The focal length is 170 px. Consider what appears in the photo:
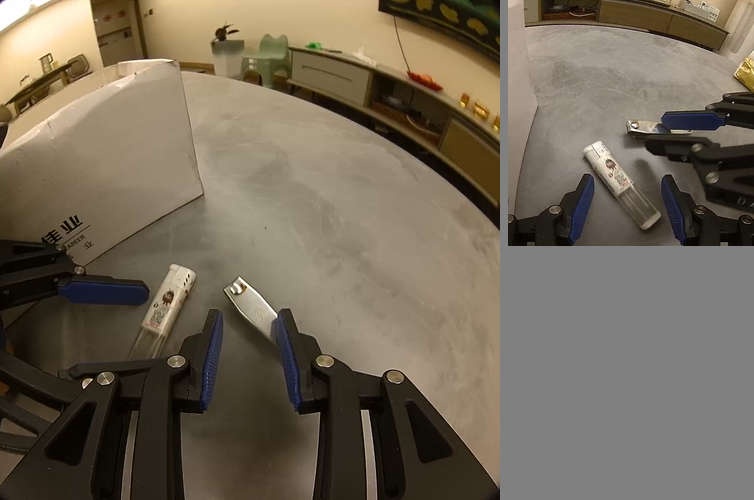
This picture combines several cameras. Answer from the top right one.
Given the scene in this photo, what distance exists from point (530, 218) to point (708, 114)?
148mm

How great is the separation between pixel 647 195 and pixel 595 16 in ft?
4.574

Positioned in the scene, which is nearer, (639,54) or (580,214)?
(580,214)

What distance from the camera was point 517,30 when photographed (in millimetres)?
74

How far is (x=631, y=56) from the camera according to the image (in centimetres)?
26.5

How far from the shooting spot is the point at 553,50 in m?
0.237

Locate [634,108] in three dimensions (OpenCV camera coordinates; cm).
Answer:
(0.4, -1.6, 18.6)

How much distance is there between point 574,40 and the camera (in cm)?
27.1

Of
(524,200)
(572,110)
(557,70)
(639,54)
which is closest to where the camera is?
(524,200)

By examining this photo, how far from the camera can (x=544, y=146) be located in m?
0.134

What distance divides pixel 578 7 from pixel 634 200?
167.9 centimetres

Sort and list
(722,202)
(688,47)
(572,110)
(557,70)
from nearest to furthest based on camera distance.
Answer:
1. (722,202)
2. (572,110)
3. (557,70)
4. (688,47)

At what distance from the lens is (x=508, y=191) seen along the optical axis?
0.084 m

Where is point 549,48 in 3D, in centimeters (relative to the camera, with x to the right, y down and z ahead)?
(-13.8, -13.3, 24.1)

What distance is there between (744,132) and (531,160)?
281 mm

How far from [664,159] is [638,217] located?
0.061 m

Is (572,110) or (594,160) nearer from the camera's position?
(594,160)

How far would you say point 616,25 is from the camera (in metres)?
1.158

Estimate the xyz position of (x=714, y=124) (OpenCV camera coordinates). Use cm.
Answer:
(7.3, 0.0, 13.0)

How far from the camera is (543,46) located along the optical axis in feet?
0.797

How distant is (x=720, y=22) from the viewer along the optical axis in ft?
4.507

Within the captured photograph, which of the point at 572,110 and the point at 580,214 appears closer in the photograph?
the point at 580,214

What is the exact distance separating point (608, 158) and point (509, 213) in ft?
0.294
